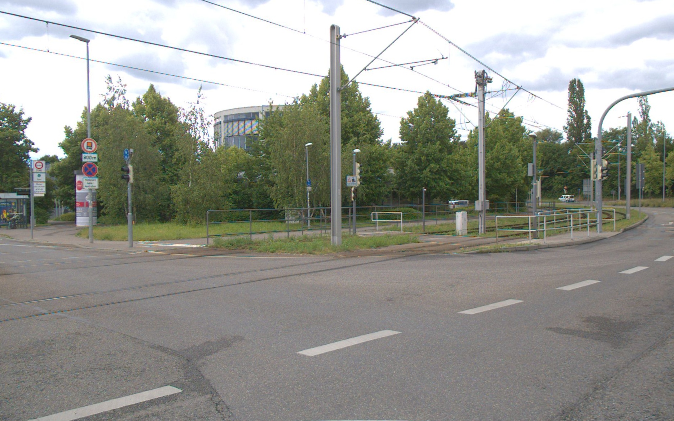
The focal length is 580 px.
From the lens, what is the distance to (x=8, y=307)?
9.56m

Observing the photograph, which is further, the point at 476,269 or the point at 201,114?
the point at 201,114

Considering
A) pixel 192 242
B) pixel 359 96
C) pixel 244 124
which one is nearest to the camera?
pixel 192 242

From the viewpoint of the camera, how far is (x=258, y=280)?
12.4 m

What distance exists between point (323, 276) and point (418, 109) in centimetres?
4239

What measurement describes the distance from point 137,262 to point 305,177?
766 inches

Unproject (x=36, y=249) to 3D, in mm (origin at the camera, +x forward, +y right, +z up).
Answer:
(23054, -11865, -1465)

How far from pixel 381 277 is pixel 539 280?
316 centimetres

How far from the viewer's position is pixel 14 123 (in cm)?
5209

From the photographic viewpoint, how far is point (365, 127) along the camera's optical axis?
136ft

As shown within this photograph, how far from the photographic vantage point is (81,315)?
856cm

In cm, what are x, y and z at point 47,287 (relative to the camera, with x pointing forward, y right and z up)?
(1173, -581, -147)

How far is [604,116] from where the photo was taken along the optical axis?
86.1ft

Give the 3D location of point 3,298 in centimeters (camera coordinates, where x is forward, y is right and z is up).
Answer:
(1052, -601, -150)

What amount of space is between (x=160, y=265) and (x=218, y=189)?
63.9 ft

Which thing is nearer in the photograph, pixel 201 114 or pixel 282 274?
pixel 282 274

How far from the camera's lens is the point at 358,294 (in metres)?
9.95

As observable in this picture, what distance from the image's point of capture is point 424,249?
20.0 metres

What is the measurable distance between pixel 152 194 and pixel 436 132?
25085 millimetres

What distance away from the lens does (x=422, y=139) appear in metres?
51.1

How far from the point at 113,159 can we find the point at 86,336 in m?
35.7

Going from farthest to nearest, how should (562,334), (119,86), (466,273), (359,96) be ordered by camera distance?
(359,96) → (119,86) → (466,273) → (562,334)

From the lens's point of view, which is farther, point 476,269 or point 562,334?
point 476,269
